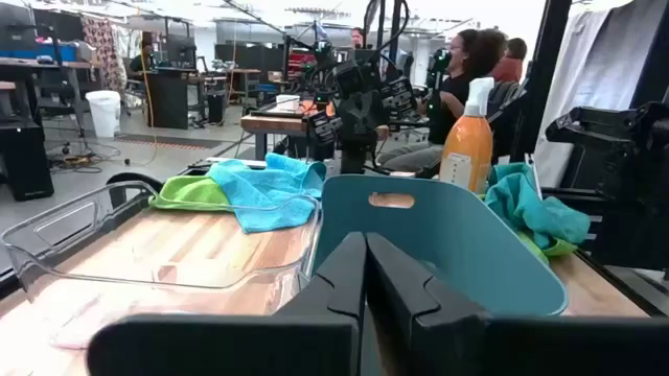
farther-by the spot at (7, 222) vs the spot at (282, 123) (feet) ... 1.8
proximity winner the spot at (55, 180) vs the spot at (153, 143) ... spot at (55, 180)
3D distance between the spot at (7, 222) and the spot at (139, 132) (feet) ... 9.7
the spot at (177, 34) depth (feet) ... 16.9
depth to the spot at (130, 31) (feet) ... 16.2
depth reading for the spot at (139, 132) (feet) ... 16.3
